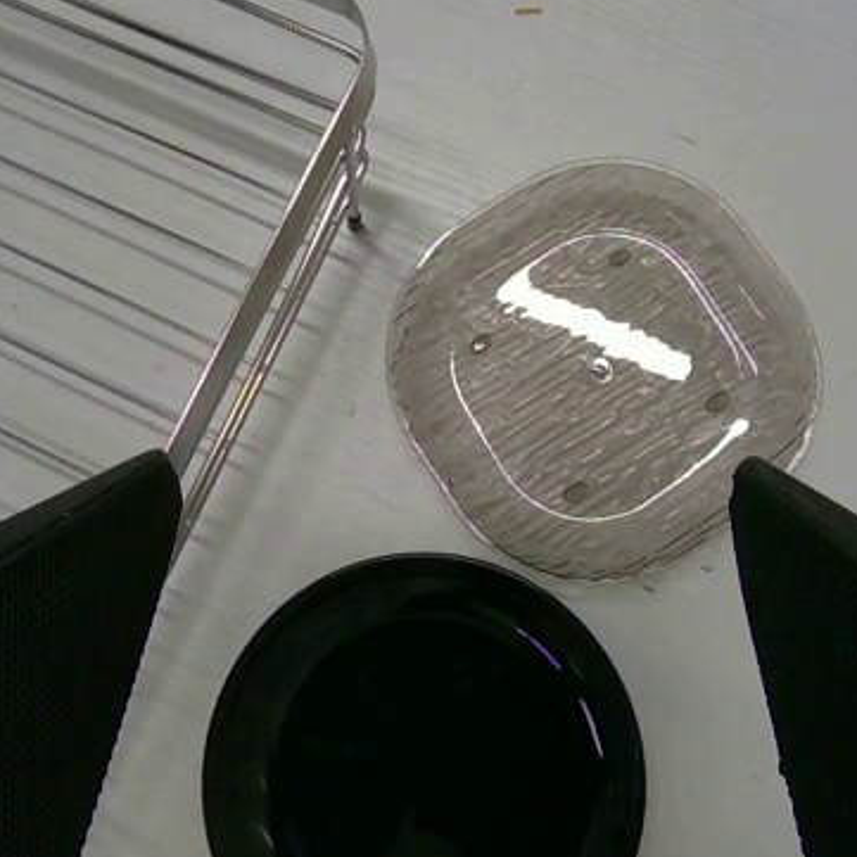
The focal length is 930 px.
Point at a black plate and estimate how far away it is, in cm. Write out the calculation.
Pixel: (426, 758)
Edges: (207, 743), (639, 743)
Span in the image = 639 - 207 = 432 px
Real span: about 14.7 cm
Depth = focal length * real span / span in the image = 930 * 14.7 / 432 = 31.6 cm
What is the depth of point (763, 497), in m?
0.13
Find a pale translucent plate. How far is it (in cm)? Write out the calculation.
Pixel: (599, 343)
Edges: (442, 484), (761, 249)
Span in the image = sqrt((761 - 442)^2 + (484 - 249)^2) = 396 px
Real span: about 15.0 cm
Depth = focal length * real span / span in the image = 930 * 15.0 / 396 = 35.2 cm
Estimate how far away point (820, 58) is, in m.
0.37
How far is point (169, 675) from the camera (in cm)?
34.0
